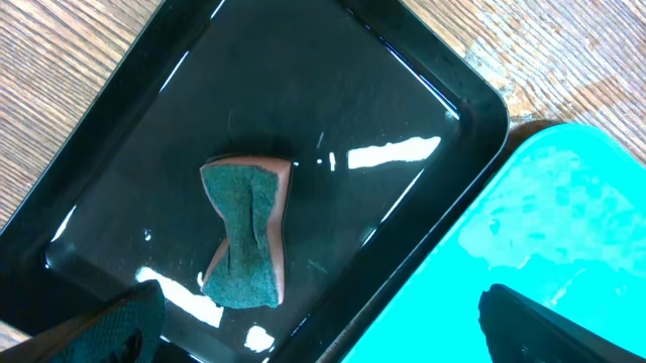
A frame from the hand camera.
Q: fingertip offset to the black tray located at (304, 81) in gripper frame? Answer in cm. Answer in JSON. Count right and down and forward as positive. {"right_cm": -1.2, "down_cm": -3.8, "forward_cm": 14.5}
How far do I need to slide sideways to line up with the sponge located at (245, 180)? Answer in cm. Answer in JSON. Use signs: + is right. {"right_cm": -4.4}
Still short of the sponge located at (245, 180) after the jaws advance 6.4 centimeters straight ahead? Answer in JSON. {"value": true}
